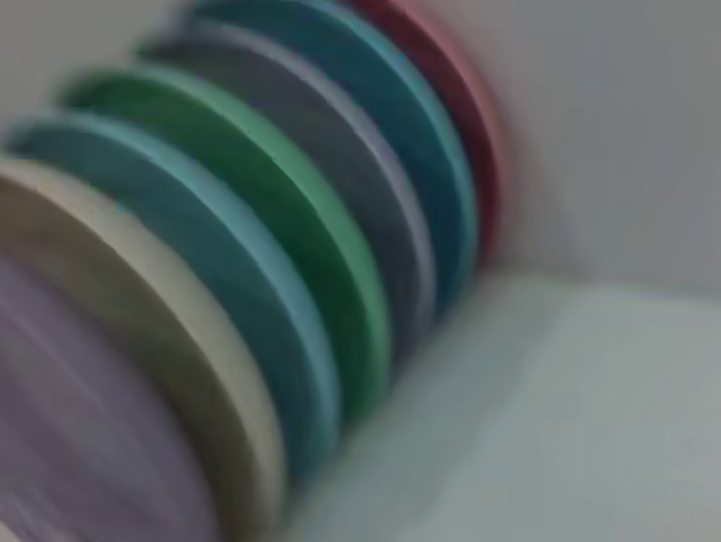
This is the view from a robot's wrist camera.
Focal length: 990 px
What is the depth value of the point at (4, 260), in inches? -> about 13.8 inches
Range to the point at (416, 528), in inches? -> about 16.6 inches
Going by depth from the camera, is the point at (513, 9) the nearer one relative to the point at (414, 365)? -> yes
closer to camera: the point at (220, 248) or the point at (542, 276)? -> the point at (220, 248)
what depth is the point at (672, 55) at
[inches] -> about 14.8 inches
